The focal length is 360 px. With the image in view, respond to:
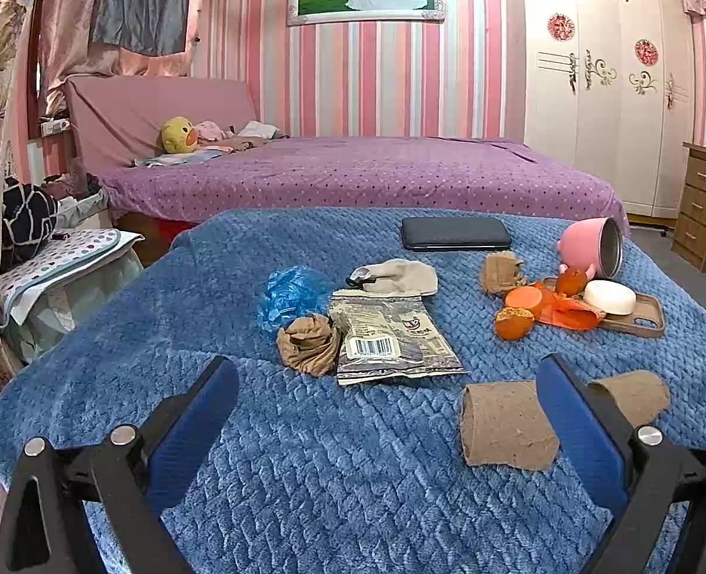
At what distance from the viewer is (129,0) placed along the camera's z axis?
1148mm

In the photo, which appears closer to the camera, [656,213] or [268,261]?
[268,261]

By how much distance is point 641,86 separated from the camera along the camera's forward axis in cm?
172.5

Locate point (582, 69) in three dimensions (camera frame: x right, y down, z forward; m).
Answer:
(1.558, -1.475, 1.805)

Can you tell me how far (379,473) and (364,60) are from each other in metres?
3.109

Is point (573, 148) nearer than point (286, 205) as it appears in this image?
No

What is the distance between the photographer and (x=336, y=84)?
8.982ft

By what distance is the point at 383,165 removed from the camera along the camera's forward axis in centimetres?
124.0

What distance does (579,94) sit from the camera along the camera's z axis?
189.4 centimetres

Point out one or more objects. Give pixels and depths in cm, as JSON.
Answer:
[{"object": "blue plastic bag", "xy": [288, 289], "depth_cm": 31.0}, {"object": "crumpled brown wad", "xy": [309, 343], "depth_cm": 26.6}, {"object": "beige cloth", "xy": [397, 278], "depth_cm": 38.1}, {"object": "blue blanket", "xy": [327, 473], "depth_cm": 19.5}, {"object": "grey snack wrapper", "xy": [391, 340], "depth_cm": 27.2}]

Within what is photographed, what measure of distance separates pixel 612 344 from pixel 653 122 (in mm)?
2794

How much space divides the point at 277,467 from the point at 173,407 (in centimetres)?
13.9

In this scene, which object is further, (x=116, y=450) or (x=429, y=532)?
(x=429, y=532)

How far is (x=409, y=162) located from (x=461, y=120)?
1.794m

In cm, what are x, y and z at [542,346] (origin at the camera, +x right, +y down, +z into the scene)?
(16.1, 5.4, 28.3)

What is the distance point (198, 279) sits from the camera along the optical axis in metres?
0.411

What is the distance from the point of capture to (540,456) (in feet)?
0.566

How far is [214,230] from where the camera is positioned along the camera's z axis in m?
0.542
